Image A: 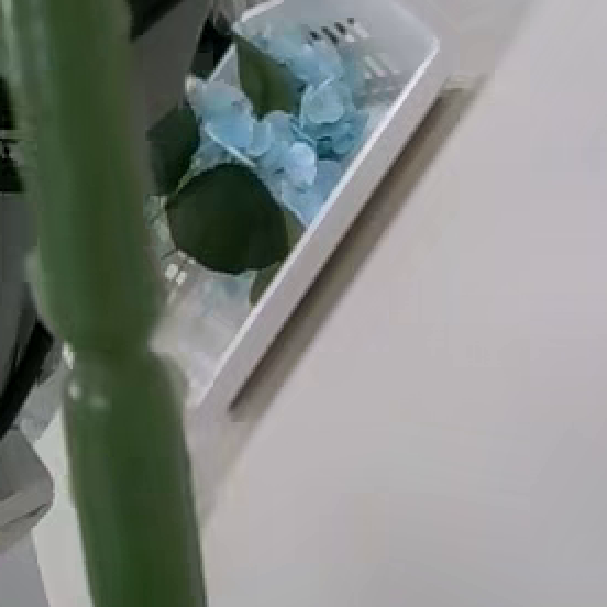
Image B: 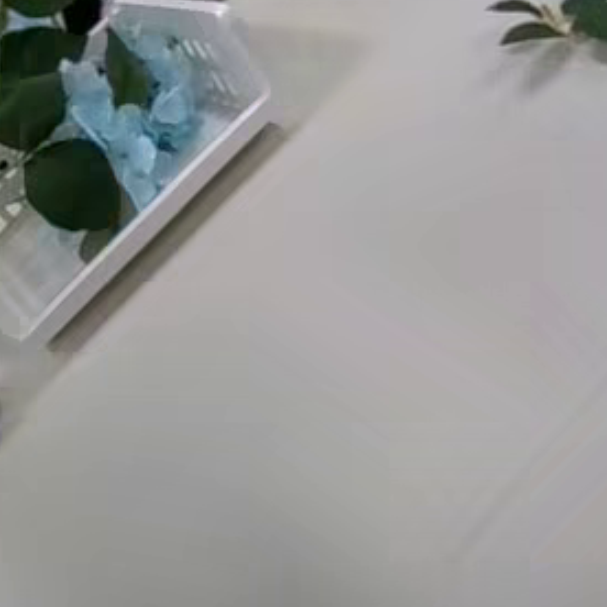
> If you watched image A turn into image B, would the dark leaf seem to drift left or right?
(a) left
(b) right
a
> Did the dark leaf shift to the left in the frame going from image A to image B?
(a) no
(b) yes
b
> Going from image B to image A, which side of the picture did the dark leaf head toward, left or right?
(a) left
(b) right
b
